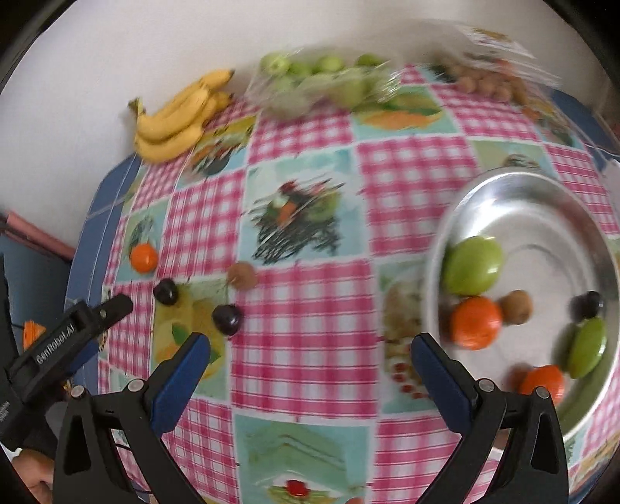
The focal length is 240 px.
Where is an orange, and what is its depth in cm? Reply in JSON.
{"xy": [143, 258], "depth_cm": 23.9}
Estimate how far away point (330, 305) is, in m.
0.18
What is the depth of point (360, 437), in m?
0.14
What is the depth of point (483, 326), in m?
0.12
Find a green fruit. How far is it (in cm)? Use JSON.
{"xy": [473, 266], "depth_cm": 12.8}
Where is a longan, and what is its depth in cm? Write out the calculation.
Location: (242, 274)
Opposite edges: (231, 265), (253, 288)
Size in pixels = sqrt((253 - 231)**2 + (288 - 265)**2) = 32 px
Physical size ~ 2.8 cm
Depth = focal length * physical size / size in pixels = 240 * 2.8 / 32 = 21.0 cm
